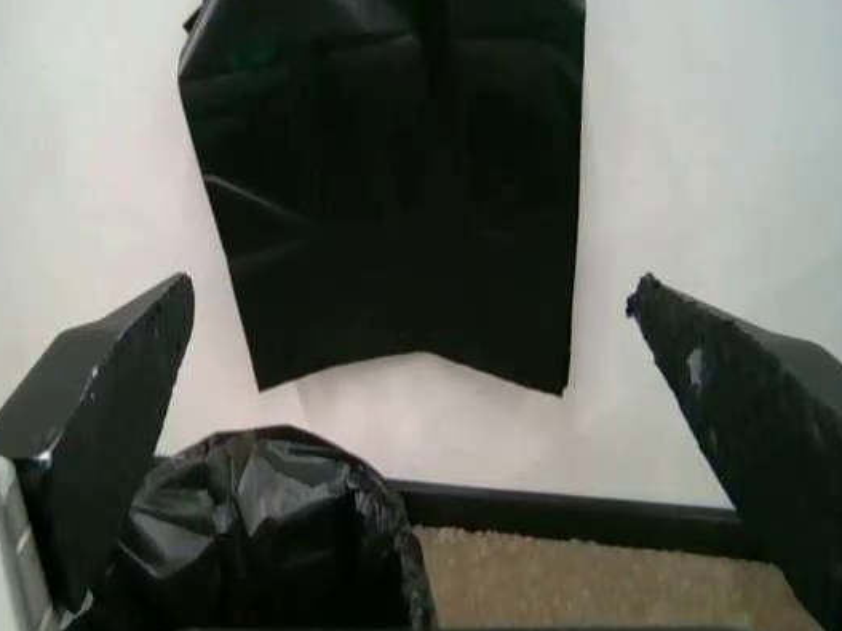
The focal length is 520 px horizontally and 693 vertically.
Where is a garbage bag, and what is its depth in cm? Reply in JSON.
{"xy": [384, 55], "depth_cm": 38.8}
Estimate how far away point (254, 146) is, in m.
0.431
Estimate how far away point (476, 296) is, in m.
0.450
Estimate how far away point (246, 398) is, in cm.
62.6
